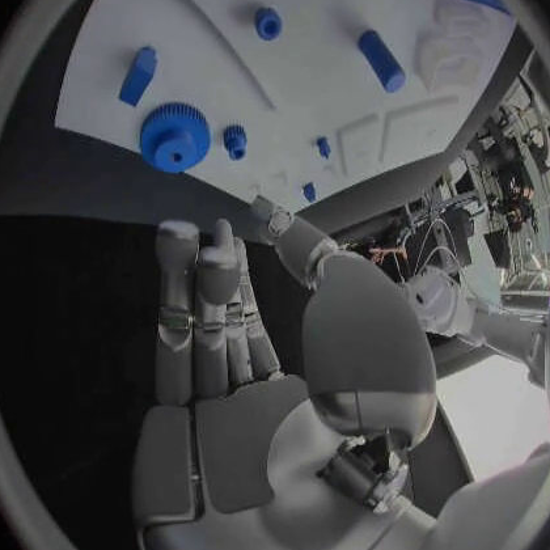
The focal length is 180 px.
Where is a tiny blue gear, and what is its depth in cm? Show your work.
Location: (235, 140)
Edge pixels: (235, 125), (235, 160)
Size in pixels = 160 − 125 = 35 px
Real size ≈ 2.7 cm
Depth = focal length × real size ÷ size in pixels = 180 × 2.7 ÷ 35 = 13.9 cm
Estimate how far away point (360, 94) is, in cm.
12.5
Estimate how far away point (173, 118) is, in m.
0.093
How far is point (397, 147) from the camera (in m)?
0.213
